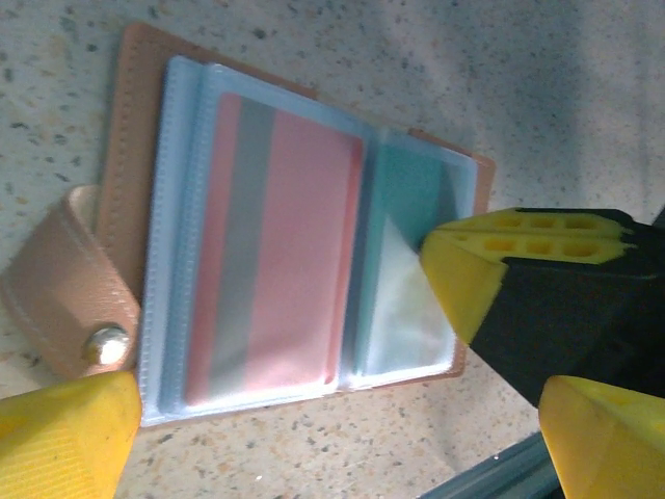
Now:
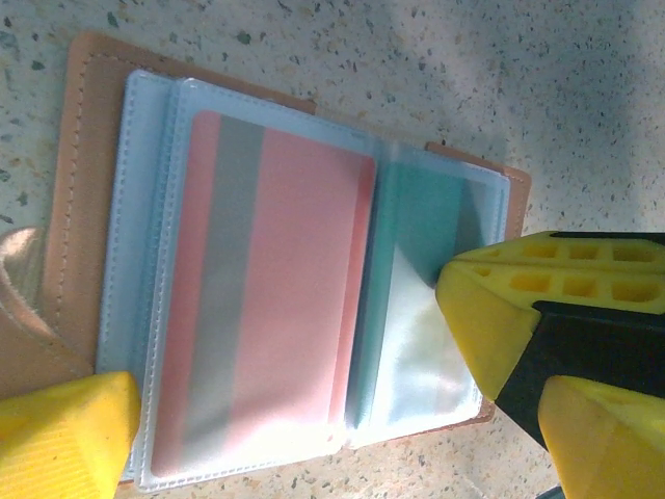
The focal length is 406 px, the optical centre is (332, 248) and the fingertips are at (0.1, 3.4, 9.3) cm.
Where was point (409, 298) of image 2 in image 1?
[398, 262]
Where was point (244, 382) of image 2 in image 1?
[258, 327]
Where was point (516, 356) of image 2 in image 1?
[488, 302]
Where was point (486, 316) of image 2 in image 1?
[464, 271]
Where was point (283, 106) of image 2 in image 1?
[290, 92]
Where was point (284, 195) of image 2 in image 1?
[291, 167]
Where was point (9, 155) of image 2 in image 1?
[66, 123]
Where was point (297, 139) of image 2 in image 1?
[304, 120]
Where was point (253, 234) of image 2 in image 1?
[266, 199]
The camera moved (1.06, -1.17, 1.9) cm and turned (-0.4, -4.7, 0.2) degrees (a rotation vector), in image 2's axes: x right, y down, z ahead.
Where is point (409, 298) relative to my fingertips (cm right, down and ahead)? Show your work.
In image 1: (398, 262)
Lens distortion: small
Without the rotation = (398, 262) rotated by (0.4, 4.7, -0.2) degrees = (433, 259)
Disparity in y = 259 - 298 = -39 px
Pixels from centre = 259 - 248 = 11 px
Depth = (focal length * move down - pixels from centre * move ahead) / disparity = (406 * (-1.17) - 11 * 1.9) / (-39) = (-475.02 - 20.9) / (-39) = -495.92 / (-39) = 12.7 cm
Right of the camera = (x - centre x) * depth / focal length = (409 - 332) * 12.7 / 406 = 2.4 cm
Down from the camera = (y - centre y) * depth / focal length = (298 - 248) * 12.7 / 406 = 1.6 cm
Offset = (right, down, depth) - fingertips = (2.4, 1.6, 12.7) - (0.1, 3.4, 9.3) = (2.3, -1.8, 3.4) cm
Between the fingers? no
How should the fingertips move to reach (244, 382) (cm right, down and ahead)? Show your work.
In image 1: (258, 327)
Lens distortion: small
Without the rotation = (258, 327) rotated by (0.4, 4.7, -0.2) degrees = (292, 323)
Disparity in y = 323 - 382 = -59 px
Pixels from centre = 323 - 248 = 75 px
Depth = (focal length * move down - pixels from centre * move ahead) / disparity = (406 * (-1.17) - 75 * 1.9) / (-59) = (-475.02 - 142.5) / (-59) = -617.52 / (-59) = 10.5 cm
Right of the camera = (x - centre x) * depth / focal length = (244 - 332) * 10.5 / 406 = -2.3 cm
Down from the camera = (y - centre y) * depth / focal length = (382 - 248) * 10.5 / 406 = 3.5 cm
Offset = (right, down, depth) - fingertips = (-2.3, 3.5, 10.5) - (0.1, 3.4, 9.3) = (-2.4, 0.1, 1.2) cm
Between the fingers? maybe
